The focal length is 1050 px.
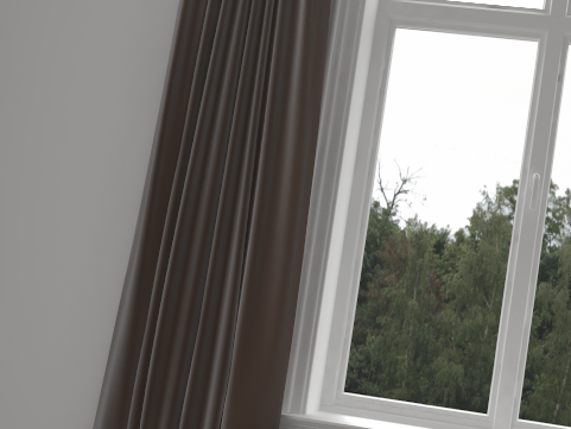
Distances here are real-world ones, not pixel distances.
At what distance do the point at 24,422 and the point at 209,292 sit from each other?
705 mm

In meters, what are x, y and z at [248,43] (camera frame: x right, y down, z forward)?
(-0.10, -0.47, 2.95)

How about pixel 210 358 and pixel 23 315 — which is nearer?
pixel 210 358

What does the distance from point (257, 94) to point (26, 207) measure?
78 cm

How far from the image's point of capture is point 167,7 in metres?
3.15

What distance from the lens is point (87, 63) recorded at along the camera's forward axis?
3.16 metres

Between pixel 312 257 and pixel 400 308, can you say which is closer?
pixel 312 257

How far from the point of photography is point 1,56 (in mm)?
3213

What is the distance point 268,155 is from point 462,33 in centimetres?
86

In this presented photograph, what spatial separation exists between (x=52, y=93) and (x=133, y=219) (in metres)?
0.46

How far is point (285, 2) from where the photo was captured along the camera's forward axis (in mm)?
2949

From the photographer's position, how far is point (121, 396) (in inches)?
114

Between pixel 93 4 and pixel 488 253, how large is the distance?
1.41 m

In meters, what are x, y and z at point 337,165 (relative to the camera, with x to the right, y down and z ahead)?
(0.15, -0.14, 3.02)

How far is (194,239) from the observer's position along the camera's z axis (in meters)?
2.91

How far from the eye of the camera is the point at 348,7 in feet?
10.1

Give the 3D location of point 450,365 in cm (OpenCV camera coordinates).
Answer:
(51, 46, 321)

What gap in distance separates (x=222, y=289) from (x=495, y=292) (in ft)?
2.91

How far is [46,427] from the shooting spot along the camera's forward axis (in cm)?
303

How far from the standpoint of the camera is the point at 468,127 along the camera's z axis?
330 centimetres

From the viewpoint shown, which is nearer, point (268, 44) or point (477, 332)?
point (268, 44)
